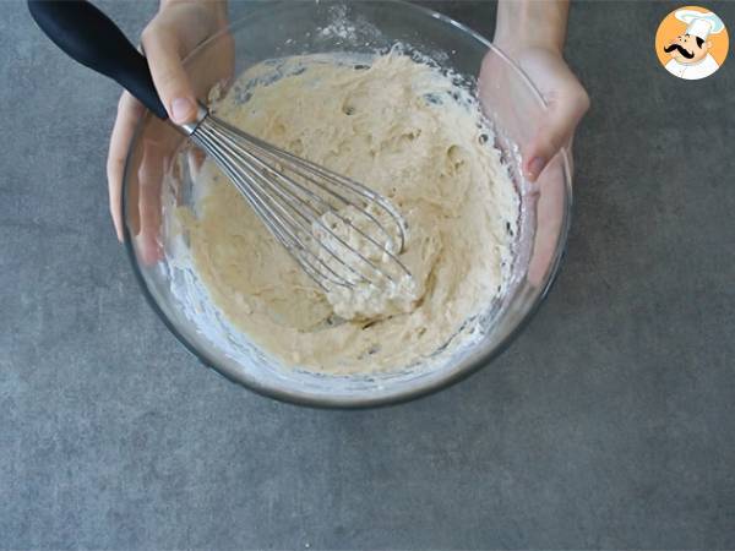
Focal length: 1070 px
Q1. Please estimate the real-world length of the metal whisk wire at pixel (306, 207), taking its longest visible dimension. A rough figure will do.
A1. 150 millimetres

Q2. Let me know the depth of the metal whisk wire at pixel (306, 207). A rough figure will do.
A2. 611 millimetres

